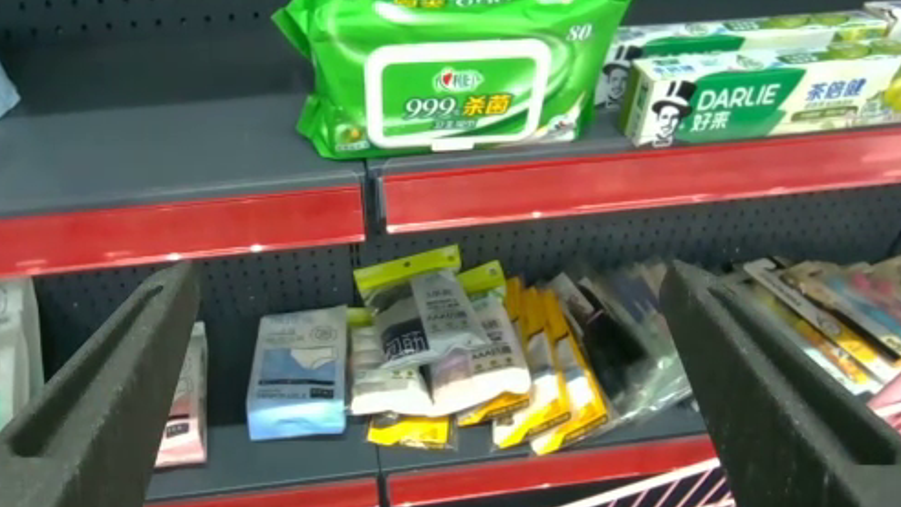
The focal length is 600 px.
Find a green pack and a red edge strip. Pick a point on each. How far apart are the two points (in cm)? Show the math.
Green pack: pixel (722, 96), depth ≈ 39.5 cm
Red edge strip: pixel (812, 163), depth ≈ 43.0 cm
Difference across the image ≈ 9.4 cm
Depth difference = 43.0 − 39.5 = 3.5 cm
Distance = √(difference across the image² + depth difference²) = √(9.4² + 3.5²) = 10.0 cm
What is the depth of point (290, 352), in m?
0.780
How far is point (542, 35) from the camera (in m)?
0.352
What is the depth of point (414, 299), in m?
0.786
